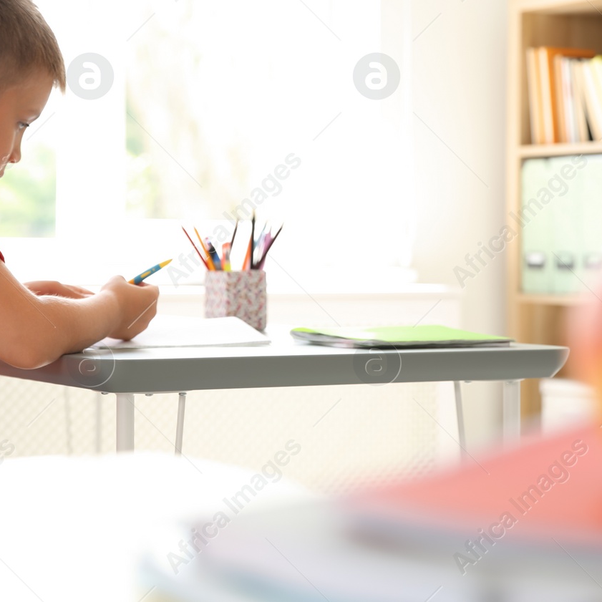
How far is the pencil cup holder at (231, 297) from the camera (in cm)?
158.8
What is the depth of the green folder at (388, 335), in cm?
135.3
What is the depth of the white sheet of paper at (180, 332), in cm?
133.2
